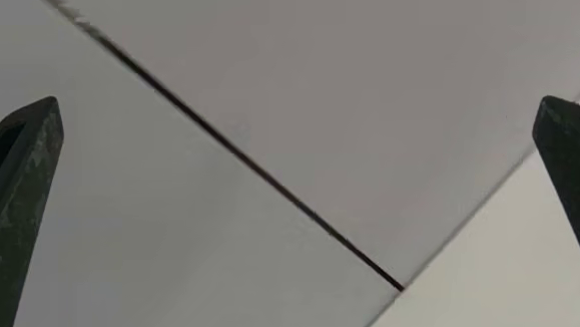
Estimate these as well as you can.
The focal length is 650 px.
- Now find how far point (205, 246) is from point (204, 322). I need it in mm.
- 55 mm
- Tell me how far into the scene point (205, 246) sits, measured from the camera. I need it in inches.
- 12.9 in
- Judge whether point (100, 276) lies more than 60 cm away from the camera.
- No
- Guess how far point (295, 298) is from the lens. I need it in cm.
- 39.4 cm
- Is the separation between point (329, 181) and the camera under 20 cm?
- No
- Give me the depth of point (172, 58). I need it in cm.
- 25.9 cm
